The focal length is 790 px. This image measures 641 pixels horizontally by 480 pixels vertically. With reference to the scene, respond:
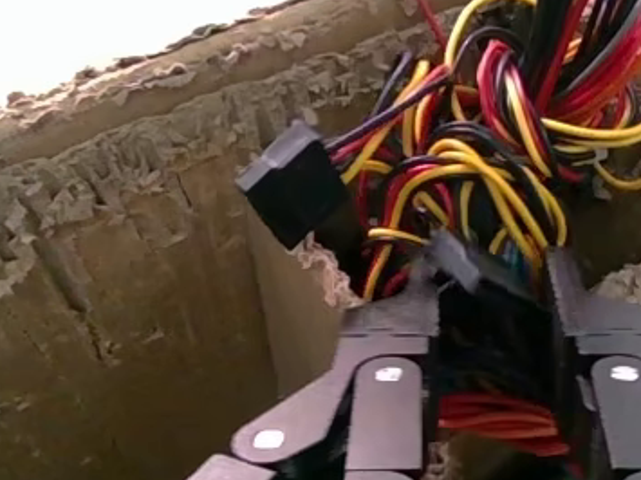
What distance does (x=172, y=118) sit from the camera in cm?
21.0

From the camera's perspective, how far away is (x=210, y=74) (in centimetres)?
20.9

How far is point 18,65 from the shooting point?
1.941ft

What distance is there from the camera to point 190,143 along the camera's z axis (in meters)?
0.216

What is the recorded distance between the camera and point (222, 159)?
8.79 inches

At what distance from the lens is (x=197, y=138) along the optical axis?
216mm

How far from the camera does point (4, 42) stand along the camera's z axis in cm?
60.6

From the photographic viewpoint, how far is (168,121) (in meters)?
0.210

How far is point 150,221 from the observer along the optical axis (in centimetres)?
22.3
